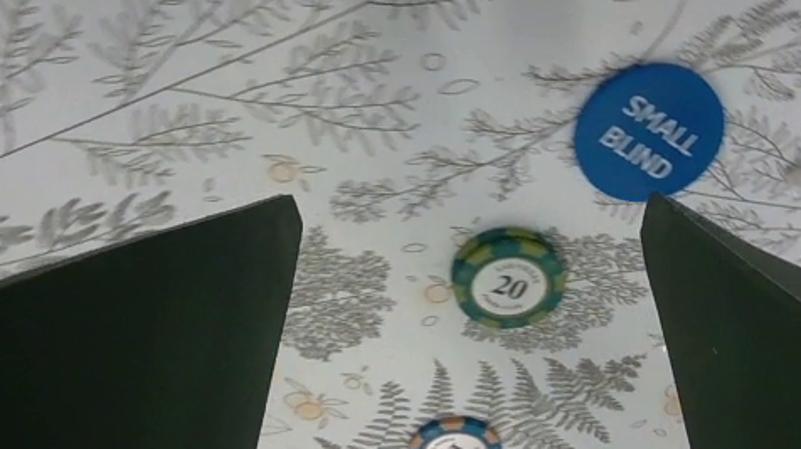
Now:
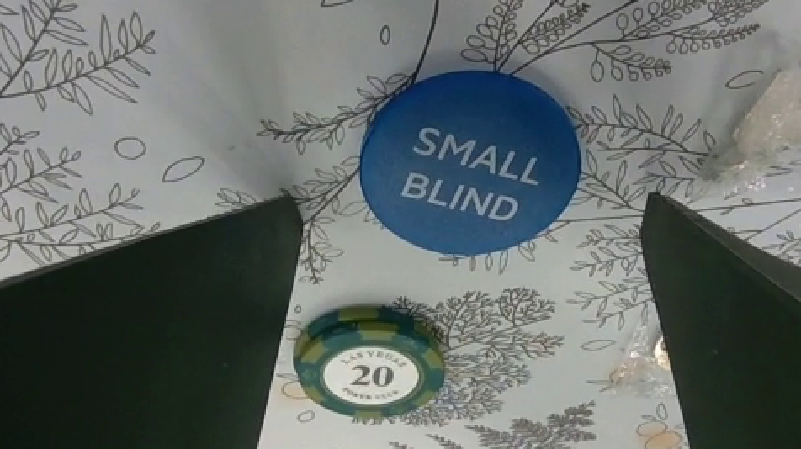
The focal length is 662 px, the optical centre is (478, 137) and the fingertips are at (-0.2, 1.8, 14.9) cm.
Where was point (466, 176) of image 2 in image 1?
[648, 138]
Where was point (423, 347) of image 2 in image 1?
[558, 269]
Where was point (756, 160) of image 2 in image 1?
out of view
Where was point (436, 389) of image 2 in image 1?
[548, 311]
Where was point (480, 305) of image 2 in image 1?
[604, 247]
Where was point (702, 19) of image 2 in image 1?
out of view
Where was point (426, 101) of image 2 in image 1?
[643, 79]
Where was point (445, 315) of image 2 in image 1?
[575, 250]
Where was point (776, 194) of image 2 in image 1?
out of view
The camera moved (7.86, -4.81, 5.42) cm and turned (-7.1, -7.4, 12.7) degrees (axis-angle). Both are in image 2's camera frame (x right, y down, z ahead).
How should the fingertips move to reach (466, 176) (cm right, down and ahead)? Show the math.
In image 1: (648, 138)
Lens distortion: small
Corrected for the turn = (648, 138) rotated by (7.1, 7.4, -12.7) degrees = (731, 5)
Parallax in x = 731 − 466 = 265 px
Pixels from centre = 731 − 478 = 253 px
Depth = (focal length × move right − pixels from centre × move ahead) / parallax = (662 × 7.86 − 253 × 5.42) / 265 = (5203.32 − 1371.26) / 265 = 3832.06 / 265 = 14.5 cm
Right of the camera = (x − centre x) × depth / focal length = (466 − 478) × 14.5 / 662 = -0.3 cm
Down from the camera = (y − centre y) × depth / focal length = (176 − 137) × 14.5 / 662 = 0.9 cm
Offset = (right, down, depth) − fingertips = (-0.3, 0.9, 14.5) − (-0.2, 1.8, 14.9) = (-0.1, -0.9, -0.4) cm
Between the fingers? yes
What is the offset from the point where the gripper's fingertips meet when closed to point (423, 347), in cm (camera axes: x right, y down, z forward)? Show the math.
In image 1: (558, 269)
Lens distortion: small
Corrected for the turn = (558, 269) rotated by (7.1, 7.4, -12.7) degrees = (663, 158)
Parallax in x = 663 − 423 = 240 px
Pixels from centre = 663 − 478 = 185 px
Depth = (focal length × move right − pixels from centre × move ahead) / parallax = (662 × 7.86 − 185 × 5.42) / 240 = (5203.32 − 1002.7) / 240 = 4200.62 / 240 = 17.5 cm
Right of the camera = (x − centre x) × depth / focal length = (423 − 478) × 17.5 / 662 = -1.5 cm
Down from the camera = (y − centre y) × depth / focal length = (347 − 137) × 17.5 / 662 = 5.6 cm
Offset = (right, down, depth) − fingertips = (-1.5, 5.6, 17.5) − (-0.2, 1.8, 14.9) = (-1.3, 3.8, 2.6) cm
Between the fingers? no
